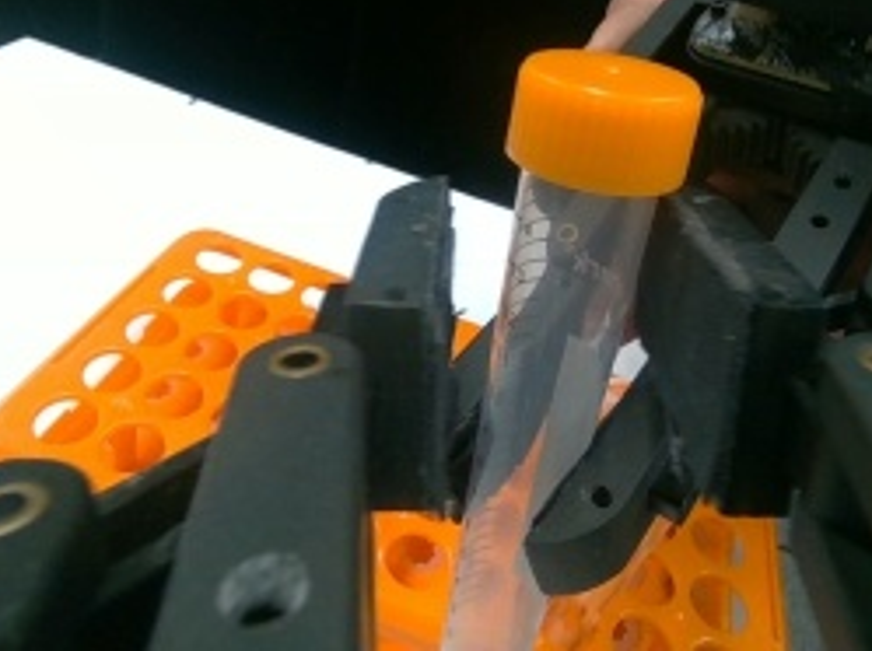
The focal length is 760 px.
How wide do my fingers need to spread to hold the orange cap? approx. 2 centimetres
